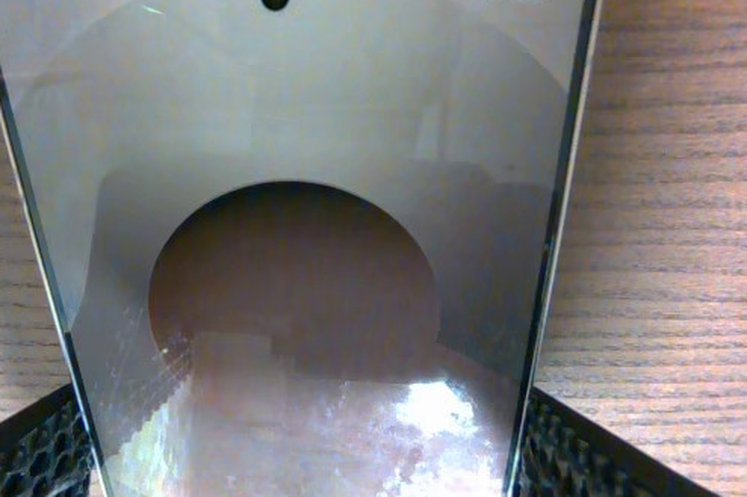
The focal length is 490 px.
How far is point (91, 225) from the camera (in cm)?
7.8
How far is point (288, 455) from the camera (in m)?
0.09
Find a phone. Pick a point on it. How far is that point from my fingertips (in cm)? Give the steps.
Where the fingertips would meet: pixel (298, 414), depth: about 9.5 cm
Phone: pixel (291, 129), depth: about 7.2 cm
Ahead = object depth - fingertip depth = 7.2 - 9.5 = -2.3 cm
Right of the fingertips: about -0.1 cm
Down from the fingertips: about -5.0 cm
Distance = sqrt(ahead^2 + right^2 + down^2) = sqrt((-2.3)^2 + (-0.1)^2 + (-5.0)^2) = 5.5 cm
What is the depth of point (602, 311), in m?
0.09
